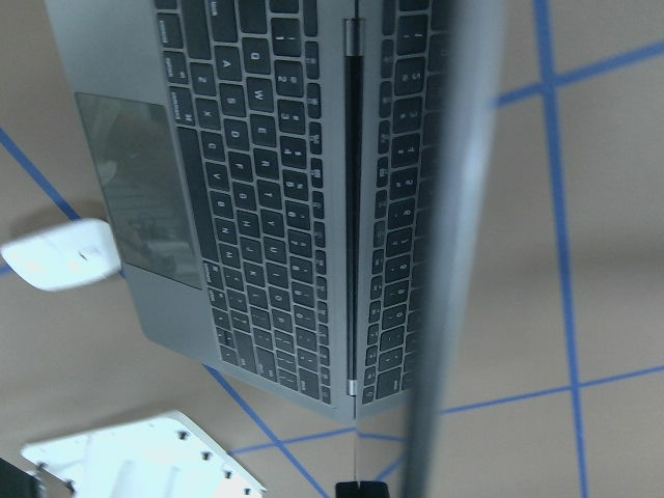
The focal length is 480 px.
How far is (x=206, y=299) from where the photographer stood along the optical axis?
1.132 feet

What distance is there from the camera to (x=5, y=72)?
0.339 meters

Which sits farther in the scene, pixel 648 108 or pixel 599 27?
pixel 648 108

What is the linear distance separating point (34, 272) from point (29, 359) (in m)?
0.178

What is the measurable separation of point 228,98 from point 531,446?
25.60 inches

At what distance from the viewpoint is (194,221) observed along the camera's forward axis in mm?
308

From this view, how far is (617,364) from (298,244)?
1.495 ft

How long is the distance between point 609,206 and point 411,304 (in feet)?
0.754

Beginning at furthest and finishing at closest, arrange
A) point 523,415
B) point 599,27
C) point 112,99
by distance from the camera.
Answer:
point 523,415 → point 599,27 → point 112,99

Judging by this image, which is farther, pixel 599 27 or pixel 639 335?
pixel 639 335

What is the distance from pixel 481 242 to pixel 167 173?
0.919ft

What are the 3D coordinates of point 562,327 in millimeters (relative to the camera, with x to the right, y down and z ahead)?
(242, 80, 505)

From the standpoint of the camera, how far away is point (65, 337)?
1.762ft

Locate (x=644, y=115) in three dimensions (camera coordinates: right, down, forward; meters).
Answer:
(0.234, -0.101, 0.359)

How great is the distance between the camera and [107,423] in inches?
25.52

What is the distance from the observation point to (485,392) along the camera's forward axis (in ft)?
1.945

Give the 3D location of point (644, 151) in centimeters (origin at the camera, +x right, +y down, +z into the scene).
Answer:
(24.7, -7.8, 37.8)

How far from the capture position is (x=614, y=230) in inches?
16.84

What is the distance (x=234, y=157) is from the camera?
0.266 m

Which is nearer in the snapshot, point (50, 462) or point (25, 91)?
point (25, 91)

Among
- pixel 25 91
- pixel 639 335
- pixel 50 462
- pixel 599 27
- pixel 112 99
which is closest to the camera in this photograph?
pixel 112 99

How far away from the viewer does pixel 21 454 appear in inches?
27.38

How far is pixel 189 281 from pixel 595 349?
0.441 metres
